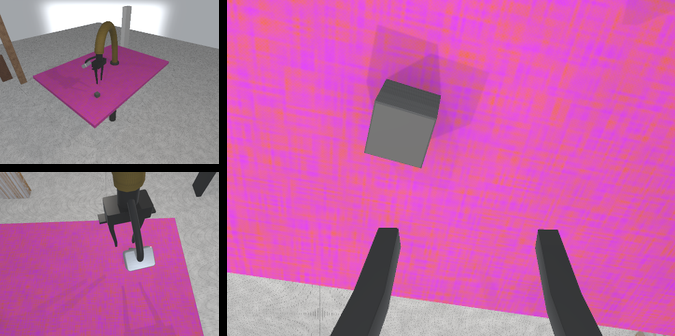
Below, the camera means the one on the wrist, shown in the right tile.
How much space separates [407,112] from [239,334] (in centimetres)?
204.0

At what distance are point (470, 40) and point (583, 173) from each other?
0.354 ft

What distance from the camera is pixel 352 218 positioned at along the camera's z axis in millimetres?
262

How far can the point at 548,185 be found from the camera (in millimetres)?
239

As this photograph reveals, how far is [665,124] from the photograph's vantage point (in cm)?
21.2

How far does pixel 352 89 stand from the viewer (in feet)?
0.691

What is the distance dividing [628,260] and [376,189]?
18.6 cm

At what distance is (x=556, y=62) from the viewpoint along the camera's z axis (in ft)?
0.643

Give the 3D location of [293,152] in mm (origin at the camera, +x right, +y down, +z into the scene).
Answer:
(-95, -9, 235)

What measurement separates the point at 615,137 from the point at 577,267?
11.1 cm

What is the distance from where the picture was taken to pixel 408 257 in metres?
0.281

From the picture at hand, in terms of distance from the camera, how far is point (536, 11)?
0.600 feet

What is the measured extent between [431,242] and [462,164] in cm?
6.9

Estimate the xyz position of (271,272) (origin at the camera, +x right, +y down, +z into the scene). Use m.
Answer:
(-0.136, 0.079, 0.295)

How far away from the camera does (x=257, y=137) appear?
0.230m

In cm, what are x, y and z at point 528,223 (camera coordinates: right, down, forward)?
(5.3, 3.8, 25.7)

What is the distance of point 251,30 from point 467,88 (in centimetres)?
11.2

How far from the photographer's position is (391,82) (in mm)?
203
